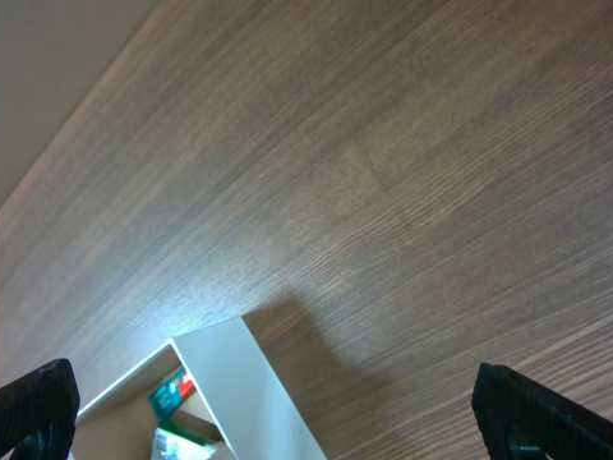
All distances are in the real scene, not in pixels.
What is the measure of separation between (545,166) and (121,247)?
435mm

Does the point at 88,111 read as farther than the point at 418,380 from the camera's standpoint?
Yes

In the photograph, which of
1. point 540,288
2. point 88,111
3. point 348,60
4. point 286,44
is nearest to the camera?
point 540,288

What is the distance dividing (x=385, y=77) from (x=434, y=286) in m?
0.183

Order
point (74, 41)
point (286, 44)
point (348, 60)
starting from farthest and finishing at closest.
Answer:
point (74, 41)
point (286, 44)
point (348, 60)

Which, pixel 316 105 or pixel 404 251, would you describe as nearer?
pixel 404 251

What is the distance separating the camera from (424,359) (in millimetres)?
344

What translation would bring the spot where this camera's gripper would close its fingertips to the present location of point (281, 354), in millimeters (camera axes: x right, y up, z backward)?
(-19, -84, -300)

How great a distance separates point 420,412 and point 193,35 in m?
0.434

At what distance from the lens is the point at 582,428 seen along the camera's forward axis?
0.217 ft

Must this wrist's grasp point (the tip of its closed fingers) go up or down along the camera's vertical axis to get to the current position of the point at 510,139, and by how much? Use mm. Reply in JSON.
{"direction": "up", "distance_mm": 103}

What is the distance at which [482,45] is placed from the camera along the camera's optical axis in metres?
0.331

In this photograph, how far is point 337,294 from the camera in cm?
37.5

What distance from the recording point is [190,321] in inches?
17.28

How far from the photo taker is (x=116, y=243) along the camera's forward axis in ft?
1.589

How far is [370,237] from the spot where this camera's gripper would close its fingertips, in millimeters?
277

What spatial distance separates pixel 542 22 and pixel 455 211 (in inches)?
6.03

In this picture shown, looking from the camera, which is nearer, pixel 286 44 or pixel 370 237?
pixel 370 237

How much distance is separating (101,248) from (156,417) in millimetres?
208

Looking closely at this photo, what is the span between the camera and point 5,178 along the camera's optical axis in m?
0.546

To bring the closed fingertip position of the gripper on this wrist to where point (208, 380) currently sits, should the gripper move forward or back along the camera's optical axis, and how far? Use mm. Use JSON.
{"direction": "forward", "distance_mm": 226}

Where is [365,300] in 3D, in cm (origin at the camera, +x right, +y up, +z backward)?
(5.1, -6.2, -36.5)

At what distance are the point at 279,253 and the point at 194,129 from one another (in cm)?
16.7

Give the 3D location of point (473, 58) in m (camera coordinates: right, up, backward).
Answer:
(0.132, 0.136, -0.334)

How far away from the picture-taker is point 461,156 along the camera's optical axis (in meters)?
0.336

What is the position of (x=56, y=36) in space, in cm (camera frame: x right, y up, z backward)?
(-26.8, 20.8, -42.8)

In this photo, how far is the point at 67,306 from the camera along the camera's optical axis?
0.518 meters
